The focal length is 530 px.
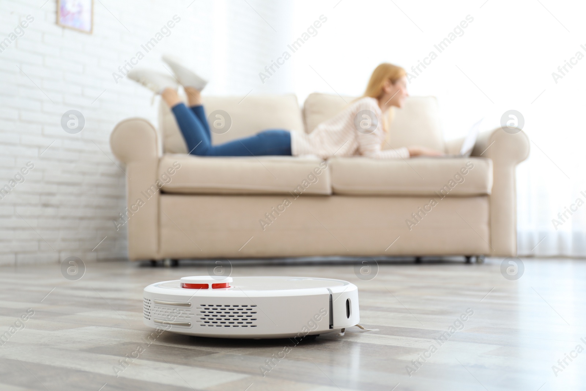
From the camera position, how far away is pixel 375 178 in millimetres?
2609

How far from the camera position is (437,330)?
2.98 feet

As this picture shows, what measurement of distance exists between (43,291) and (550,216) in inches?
118

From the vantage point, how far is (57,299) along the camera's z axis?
1.34 meters

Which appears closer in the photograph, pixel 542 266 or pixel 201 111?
pixel 542 266

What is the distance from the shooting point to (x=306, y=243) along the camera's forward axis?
8.52 ft

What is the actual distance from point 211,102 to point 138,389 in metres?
2.94

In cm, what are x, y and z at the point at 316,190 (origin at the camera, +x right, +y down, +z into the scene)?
(12, -2, 257)

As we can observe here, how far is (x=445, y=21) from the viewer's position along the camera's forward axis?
3.80m

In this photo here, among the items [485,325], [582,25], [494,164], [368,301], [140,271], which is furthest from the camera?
[582,25]

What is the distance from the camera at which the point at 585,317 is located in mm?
1066

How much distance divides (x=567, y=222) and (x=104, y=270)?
2702mm

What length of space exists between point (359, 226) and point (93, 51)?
1.95 m

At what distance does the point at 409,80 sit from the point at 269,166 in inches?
65.4

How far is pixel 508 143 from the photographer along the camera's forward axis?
8.96 feet

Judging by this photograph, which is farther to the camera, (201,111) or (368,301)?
(201,111)

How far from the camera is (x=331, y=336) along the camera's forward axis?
2.87 feet

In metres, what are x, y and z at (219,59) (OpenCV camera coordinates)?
(-0.59, -1.09, 4.27)

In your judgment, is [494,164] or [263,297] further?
[494,164]

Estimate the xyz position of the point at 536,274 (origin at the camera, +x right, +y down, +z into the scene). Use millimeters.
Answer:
(963, 313, 2107)

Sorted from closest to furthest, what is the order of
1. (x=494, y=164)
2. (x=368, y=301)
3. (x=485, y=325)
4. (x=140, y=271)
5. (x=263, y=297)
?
1. (x=263, y=297)
2. (x=485, y=325)
3. (x=368, y=301)
4. (x=140, y=271)
5. (x=494, y=164)

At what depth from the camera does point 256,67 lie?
15.0ft

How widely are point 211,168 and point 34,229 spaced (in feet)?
3.72
